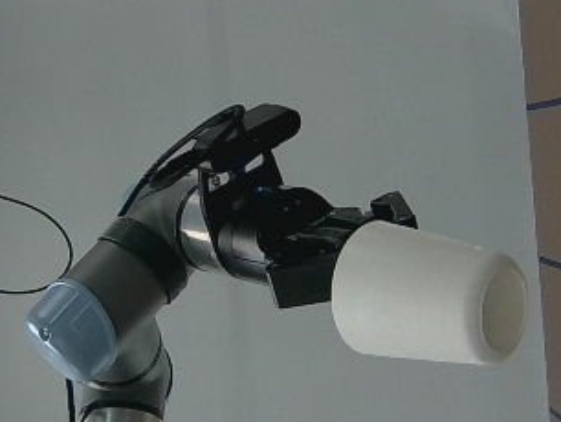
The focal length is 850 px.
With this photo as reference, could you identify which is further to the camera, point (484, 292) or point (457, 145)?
point (457, 145)

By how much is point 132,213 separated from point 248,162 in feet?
0.368

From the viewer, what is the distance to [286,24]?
2151 millimetres

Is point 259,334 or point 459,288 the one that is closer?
point 459,288

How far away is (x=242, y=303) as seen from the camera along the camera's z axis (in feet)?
6.655

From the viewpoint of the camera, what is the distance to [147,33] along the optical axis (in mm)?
2148

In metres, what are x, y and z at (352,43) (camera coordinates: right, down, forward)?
(0.183, -0.426, 2.158)

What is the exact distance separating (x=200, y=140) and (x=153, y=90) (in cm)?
155.1

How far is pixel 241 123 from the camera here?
2.101 ft

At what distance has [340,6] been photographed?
2.148 metres

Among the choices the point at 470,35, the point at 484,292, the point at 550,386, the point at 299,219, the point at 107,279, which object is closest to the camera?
the point at 484,292

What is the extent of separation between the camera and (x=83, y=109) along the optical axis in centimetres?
215.8

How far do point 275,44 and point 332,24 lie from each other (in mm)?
152

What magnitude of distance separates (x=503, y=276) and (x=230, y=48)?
1.726m

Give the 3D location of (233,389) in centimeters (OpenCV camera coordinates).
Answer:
(-11.2, 42.2, 204.6)

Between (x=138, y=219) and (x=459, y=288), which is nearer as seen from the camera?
(x=459, y=288)

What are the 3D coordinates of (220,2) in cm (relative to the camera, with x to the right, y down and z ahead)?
(-15.1, -53.1, 214.3)

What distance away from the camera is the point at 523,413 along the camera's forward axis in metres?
2.048

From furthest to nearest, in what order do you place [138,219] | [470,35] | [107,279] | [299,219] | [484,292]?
1. [470,35]
2. [138,219]
3. [107,279]
4. [299,219]
5. [484,292]

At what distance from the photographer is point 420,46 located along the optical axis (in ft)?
7.116

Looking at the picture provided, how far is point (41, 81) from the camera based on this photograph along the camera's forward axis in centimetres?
215.5

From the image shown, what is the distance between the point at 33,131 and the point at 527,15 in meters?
1.320

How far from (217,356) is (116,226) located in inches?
53.69
